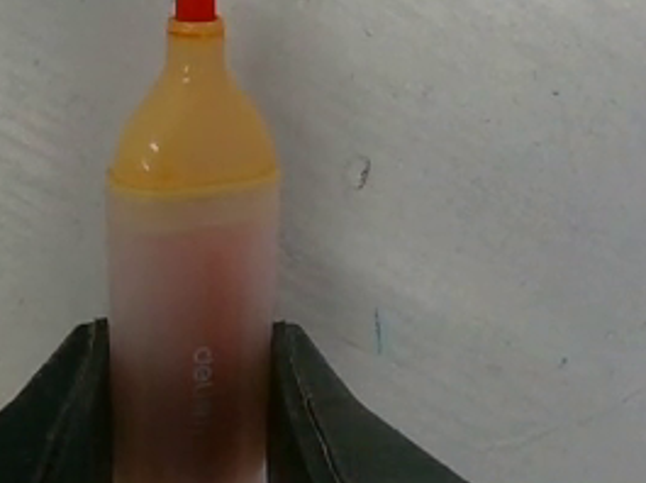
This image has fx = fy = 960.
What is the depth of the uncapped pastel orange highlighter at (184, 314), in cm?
13.1
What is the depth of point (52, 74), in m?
0.144
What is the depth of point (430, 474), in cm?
8.8
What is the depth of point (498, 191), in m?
0.149
